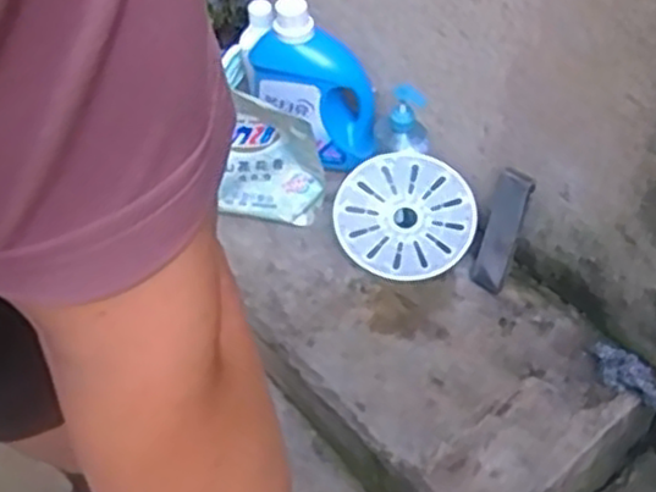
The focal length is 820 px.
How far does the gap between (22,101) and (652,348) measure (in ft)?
3.35

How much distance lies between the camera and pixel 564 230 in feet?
3.66

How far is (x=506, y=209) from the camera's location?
117.0cm

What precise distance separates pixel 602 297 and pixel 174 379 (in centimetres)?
93.3

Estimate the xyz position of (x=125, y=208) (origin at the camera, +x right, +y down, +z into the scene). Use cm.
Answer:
(-5.8, -1.1, 26.1)

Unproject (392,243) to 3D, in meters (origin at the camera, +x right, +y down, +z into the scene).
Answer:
(0.101, -0.004, 1.225)

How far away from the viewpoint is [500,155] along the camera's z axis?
1.15m

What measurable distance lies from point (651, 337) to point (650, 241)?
0.531 feet

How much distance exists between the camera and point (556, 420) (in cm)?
107.5

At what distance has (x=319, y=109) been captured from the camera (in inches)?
50.73

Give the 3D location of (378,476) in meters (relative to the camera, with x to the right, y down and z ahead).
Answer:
(0.074, 0.319, 1.149)

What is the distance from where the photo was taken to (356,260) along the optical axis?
4.121ft

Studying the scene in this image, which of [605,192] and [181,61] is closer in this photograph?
[181,61]

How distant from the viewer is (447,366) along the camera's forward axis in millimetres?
1149

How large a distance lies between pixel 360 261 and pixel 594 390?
0.40m

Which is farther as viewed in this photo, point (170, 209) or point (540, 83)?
point (540, 83)

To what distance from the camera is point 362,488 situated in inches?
47.61

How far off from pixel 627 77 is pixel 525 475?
520 millimetres

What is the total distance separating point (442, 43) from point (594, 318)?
0.45 m

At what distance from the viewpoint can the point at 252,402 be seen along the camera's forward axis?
1.121 ft
